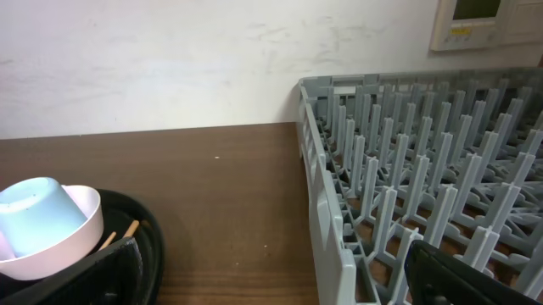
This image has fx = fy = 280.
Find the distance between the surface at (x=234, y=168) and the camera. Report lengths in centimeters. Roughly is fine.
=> I'd estimate 48 centimetres.
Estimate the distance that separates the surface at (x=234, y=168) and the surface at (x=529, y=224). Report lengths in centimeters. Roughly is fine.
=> About 40 centimetres, straight-line.
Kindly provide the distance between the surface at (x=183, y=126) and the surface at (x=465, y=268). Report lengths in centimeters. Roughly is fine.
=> ~63 centimetres
